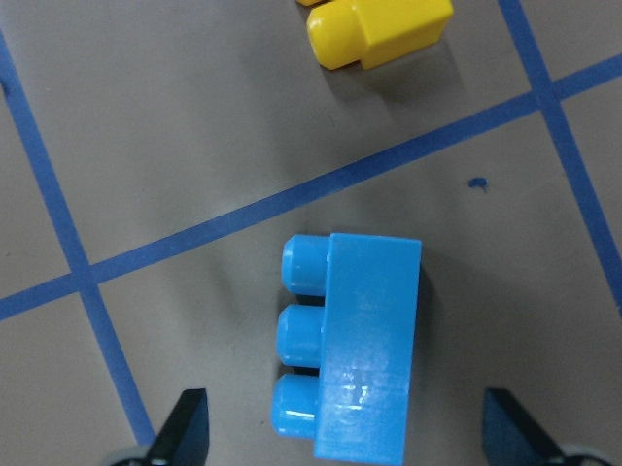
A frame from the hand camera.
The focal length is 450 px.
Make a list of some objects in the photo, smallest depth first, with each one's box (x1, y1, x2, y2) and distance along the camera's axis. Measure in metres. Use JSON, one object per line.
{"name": "blue toy block", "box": [272, 233, 422, 465], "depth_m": 0.184}
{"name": "yellow toy block", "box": [307, 0, 453, 70], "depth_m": 0.190}

